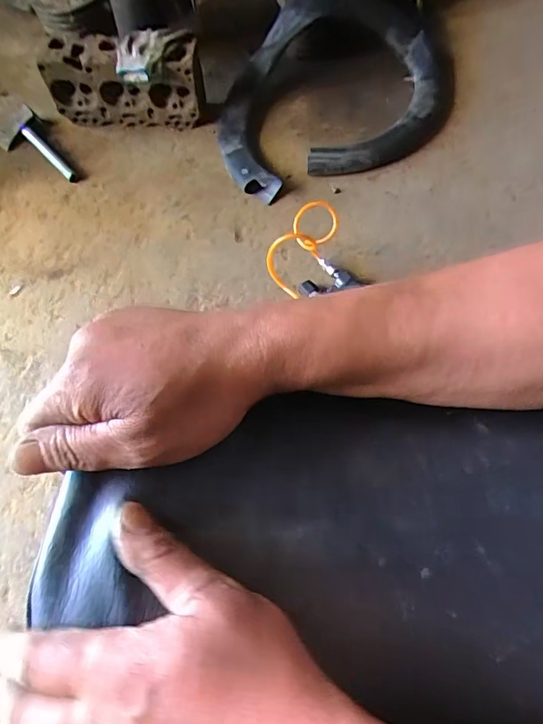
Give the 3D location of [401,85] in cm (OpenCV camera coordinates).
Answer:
(38.2, -81.4, 141.4)

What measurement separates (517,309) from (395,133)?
3.754ft

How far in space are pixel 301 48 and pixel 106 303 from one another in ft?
3.467

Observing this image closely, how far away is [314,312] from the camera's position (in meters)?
0.249

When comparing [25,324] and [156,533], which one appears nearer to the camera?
[156,533]

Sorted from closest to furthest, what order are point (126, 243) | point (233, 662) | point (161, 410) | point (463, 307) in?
point (233, 662) < point (161, 410) < point (463, 307) < point (126, 243)

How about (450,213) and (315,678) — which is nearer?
(315,678)

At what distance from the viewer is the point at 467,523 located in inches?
9.88

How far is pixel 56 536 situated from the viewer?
24.0 centimetres

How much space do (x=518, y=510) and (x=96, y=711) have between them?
8.61 inches

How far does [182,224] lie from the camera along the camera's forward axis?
1186 millimetres

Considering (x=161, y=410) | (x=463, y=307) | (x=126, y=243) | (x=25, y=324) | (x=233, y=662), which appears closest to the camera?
(x=233, y=662)

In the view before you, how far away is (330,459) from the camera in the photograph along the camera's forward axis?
0.865 ft

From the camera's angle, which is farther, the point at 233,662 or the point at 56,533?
the point at 56,533

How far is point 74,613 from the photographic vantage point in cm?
22.8

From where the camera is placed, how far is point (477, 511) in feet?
0.831

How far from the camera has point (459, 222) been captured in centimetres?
118.7

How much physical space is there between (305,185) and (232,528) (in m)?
1.132

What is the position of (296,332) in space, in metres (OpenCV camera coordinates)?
(0.012, -0.015, 0.238)

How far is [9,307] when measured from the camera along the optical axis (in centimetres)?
106.0

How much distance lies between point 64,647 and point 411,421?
20.5 centimetres

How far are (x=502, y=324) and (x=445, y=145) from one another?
1221 mm

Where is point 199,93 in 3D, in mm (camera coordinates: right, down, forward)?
(-192, -720, 1286)
